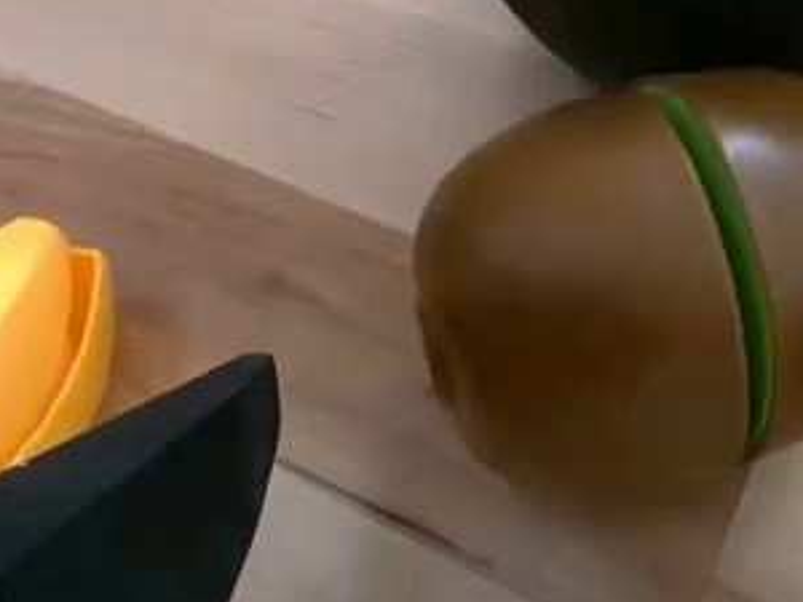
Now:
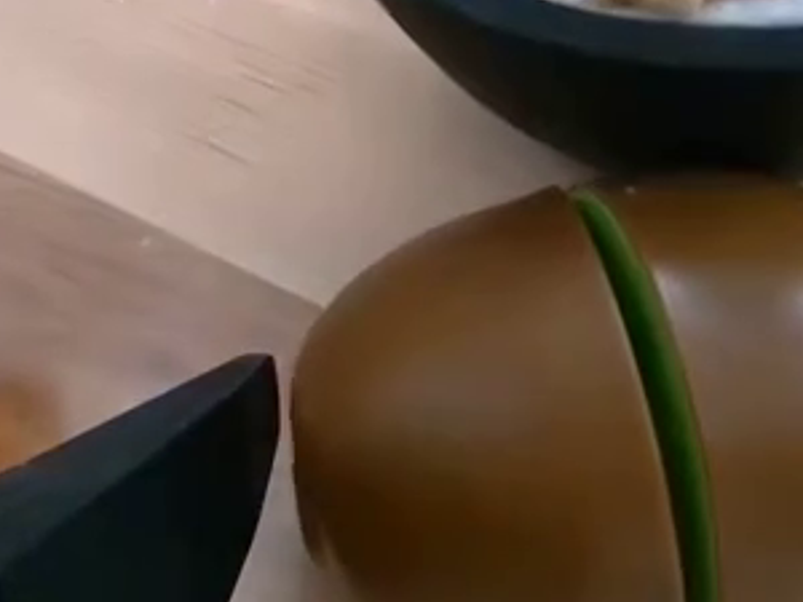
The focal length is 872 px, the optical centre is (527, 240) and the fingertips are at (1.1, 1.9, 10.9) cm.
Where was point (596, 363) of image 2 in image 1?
[676, 204]
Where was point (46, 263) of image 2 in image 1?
[170, 206]
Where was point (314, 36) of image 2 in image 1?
[394, 22]
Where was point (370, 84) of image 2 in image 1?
[443, 56]
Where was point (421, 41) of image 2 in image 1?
out of view
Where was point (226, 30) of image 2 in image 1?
[319, 20]
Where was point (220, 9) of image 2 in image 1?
[315, 3]
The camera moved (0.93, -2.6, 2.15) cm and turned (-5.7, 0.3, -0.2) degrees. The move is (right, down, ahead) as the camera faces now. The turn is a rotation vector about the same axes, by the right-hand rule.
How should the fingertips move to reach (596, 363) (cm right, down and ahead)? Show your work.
Same point in image 1: (676, 204)
Lens distortion: small
With the camera's turn undone = (676, 204) rotated by (5.7, -0.3, 0.2) degrees = (673, 117)
Disparity in y = 117 - 363 = -246 px
Pixels from centre = 117 - 240 = -123 px
Depth = (focal length * move down - pixels from centre * move ahead) / disparity = (872 * (-2.6) - (-123) * 2.15) / (-246) = (-2267.2 - (-264.45)) / (-246) = -2002.75 / (-246) = 8.1 cm
Right of the camera = (x - centre x) * depth / focal length = (596 - 527) * 8.1 / 872 = 0.6 cm
Down from the camera = (y - centre y) * depth / focal length = (363 - 240) * 8.1 / 872 = 1.1 cm
From the fingertips = (right, down, depth) - fingertips = (0.6, 1.1, 8.1) - (1.1, 1.9, 10.9) = (-0.5, -0.8, -2.8) cm
Between the fingers? maybe
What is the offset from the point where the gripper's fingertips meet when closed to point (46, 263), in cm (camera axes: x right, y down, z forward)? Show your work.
Same point in image 1: (170, 206)
Lens distortion: small
With the camera's turn undone = (170, 206) rotated by (5.7, -0.3, 0.2) degrees = (162, 117)
Disparity in y = 117 - 263 = -146 px
Pixels from centre = 117 - 240 = -123 px
Depth = (focal length * move down - pixels from centre * move ahead) / disparity = (872 * (-2.6) - (-123) * 2.15) / (-146) = (-2267.2 - (-264.45)) / (-146) = -2002.75 / (-146) = 13.7 cm
Right of the camera = (x - centre x) * depth / focal length = (46 - 527) * 13.7 / 872 = -7.6 cm
Down from the camera = (y - centre y) * depth / focal length = (263 - 240) * 13.7 / 872 = 0.4 cm
From the fingertips = (right, down, depth) - fingertips = (-7.6, 0.4, 13.7) - (1.1, 1.9, 10.9) = (-8.7, -1.5, 2.8) cm
Between the fingers? no
